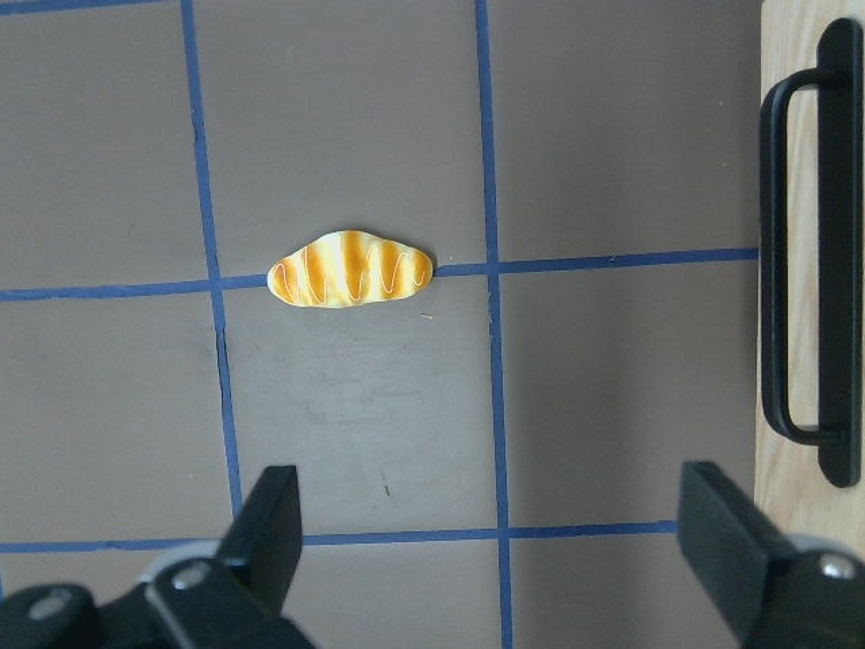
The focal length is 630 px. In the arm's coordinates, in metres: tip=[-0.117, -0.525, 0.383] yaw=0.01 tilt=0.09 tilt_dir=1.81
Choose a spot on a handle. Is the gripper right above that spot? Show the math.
Handle: pixel (835, 77)
Where the gripper would land: (476, 314)
Error right in the picture ≈ 0.172 m
Error up in the picture ≈ 0.136 m
Picture right, in the arm's axes = (cos(yaw), sin(yaw)) = (cos(0.01), sin(0.01)) = (1.000, 0.010)
Picture up, in the arm's axes = (-sin(yaw), cos(yaw)) = (-0.010, 1.000)
Move = error right × picture right + error up × picture up = 0.172 × (1.000, 0.010) + 0.136 × (-0.010, 1.000) = (0.171, 0.138) m
New position = tip + move = (-0.117, -0.525) + (0.171, 0.138) = (0.054, -0.387) m
Length of the move = √(0.171² + 0.138²) = 0.220 m
Lined up (within 0.02 m)? 0.220 ≥ 0.02, so no
